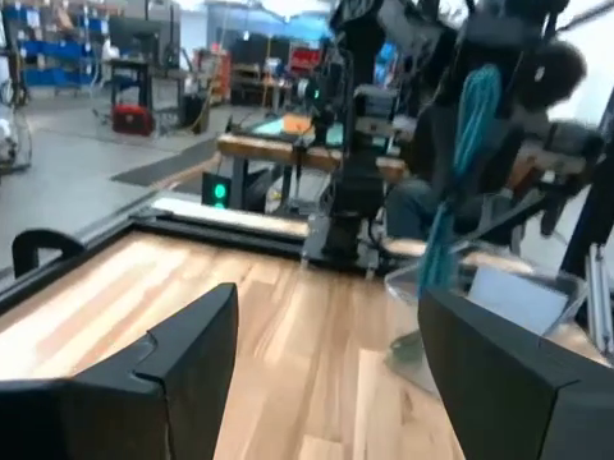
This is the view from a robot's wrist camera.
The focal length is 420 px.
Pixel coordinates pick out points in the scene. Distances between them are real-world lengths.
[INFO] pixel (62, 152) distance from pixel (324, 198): 14.4 ft
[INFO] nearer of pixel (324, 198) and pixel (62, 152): pixel (324, 198)
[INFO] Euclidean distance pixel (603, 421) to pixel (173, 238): 2.4 ft
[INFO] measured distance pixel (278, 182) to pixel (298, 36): 10.2 ft
